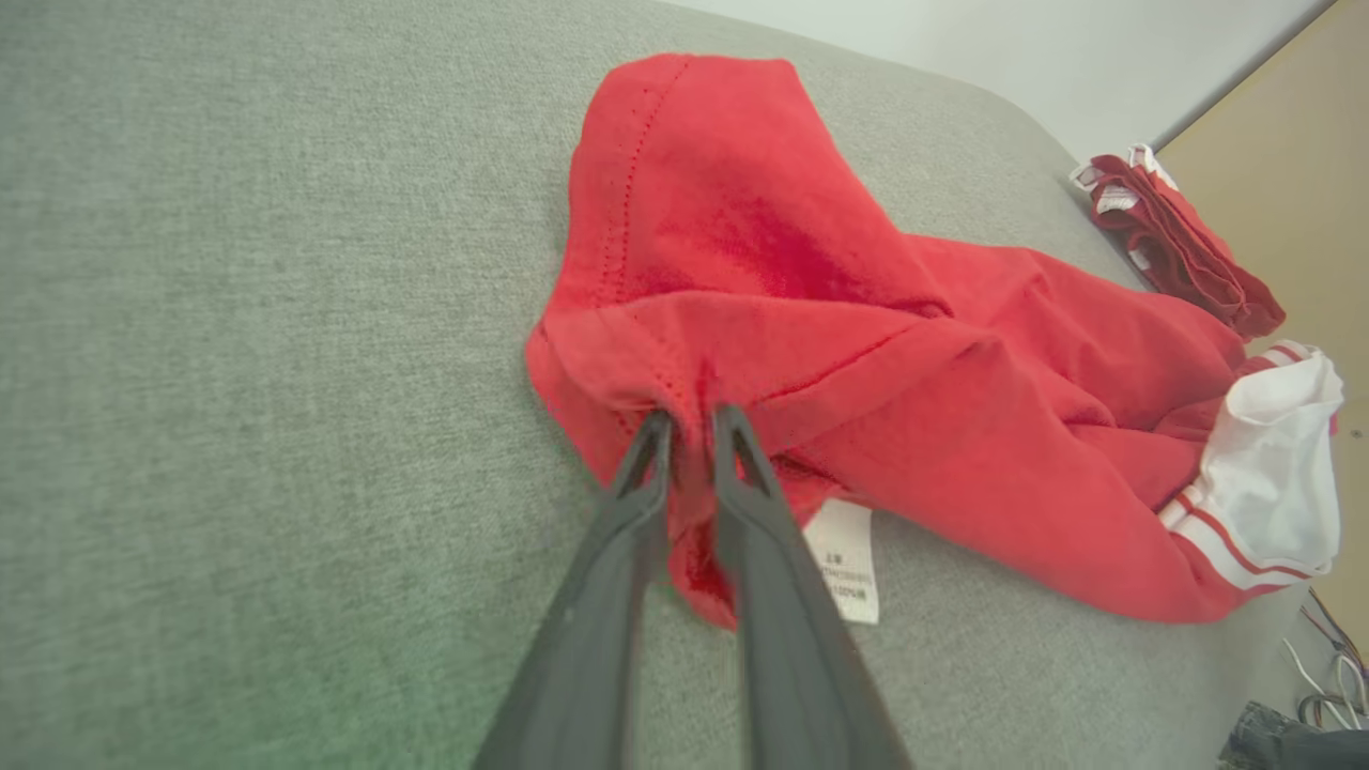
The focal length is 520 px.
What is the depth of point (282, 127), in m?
0.139
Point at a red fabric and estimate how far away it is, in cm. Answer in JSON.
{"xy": [1195, 271], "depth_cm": 32.6}
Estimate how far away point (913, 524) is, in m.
0.164
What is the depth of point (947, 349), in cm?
12.0
